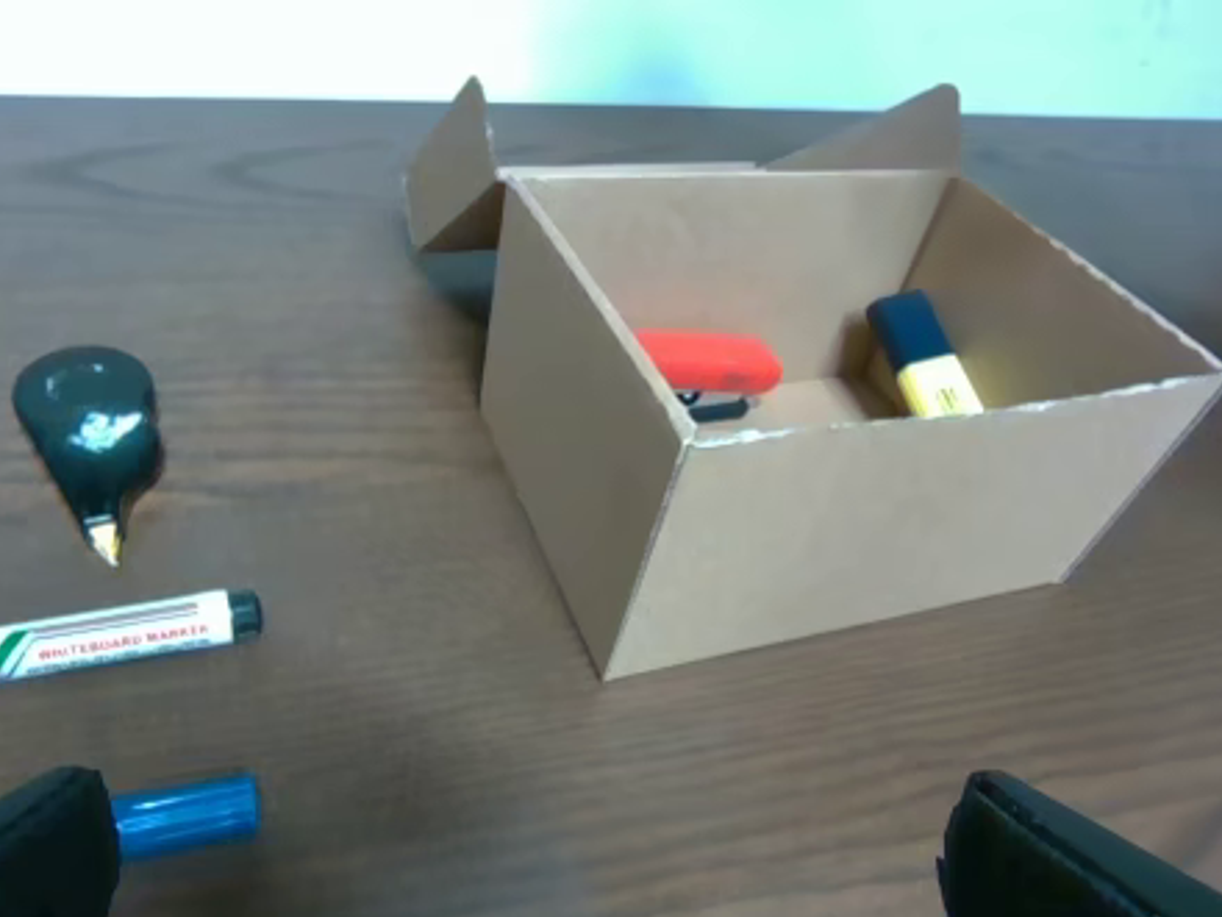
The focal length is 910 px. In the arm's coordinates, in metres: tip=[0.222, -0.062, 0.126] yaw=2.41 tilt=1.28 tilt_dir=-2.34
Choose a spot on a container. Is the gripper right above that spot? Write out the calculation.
Container: at (851, 529)
Spot straight below the gripper: below the picture
Error right in the picture: about 0.106 m
Error up in the picture: about 0.138 m
Picture right, in the arm's axes = (cos(yaw), sin(yaw)) = (cos(2.41), sin(2.41)) = (-0.744, 0.668)
Picture up, in the arm's axes = (-sin(yaw), cos(yaw)) = (-0.668, -0.744)
Move = error right * picture right + error up * picture up = 0.106 * (-0.744, 0.668) + 0.138 * (-0.668, -0.744) = (-0.171, -0.032) m
New position = tip + move = (0.222, -0.062) + (-0.171, -0.032) = (0.051, -0.094) m
Distance to move = sqrt((-0.171)^2 + (-0.032)^2) = 0.174 m
Lined up (within 0.02 m)? 0.174 >= 0.02, so no
